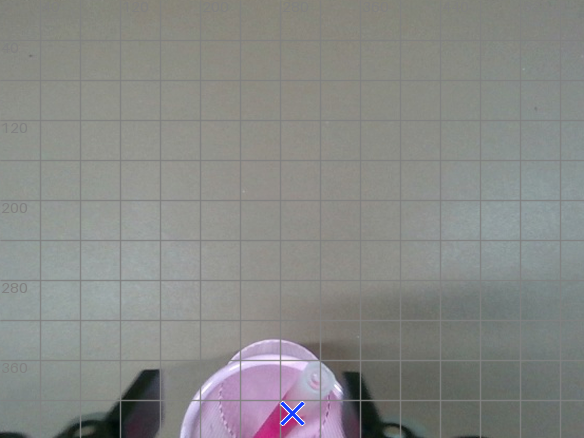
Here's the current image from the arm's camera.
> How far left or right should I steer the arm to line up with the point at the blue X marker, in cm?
1.9 centimetres right.
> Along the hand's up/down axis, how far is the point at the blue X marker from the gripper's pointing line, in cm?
2.7 centimetres down.
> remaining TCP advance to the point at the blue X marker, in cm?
Around 4.5 centimetres.
